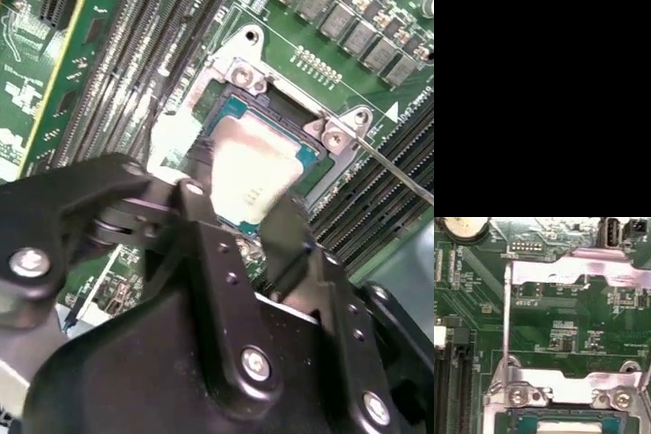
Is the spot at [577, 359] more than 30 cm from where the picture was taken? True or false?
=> false
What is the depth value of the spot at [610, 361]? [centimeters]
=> 17.7 cm
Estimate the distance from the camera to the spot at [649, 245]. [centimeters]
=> 18.0 cm
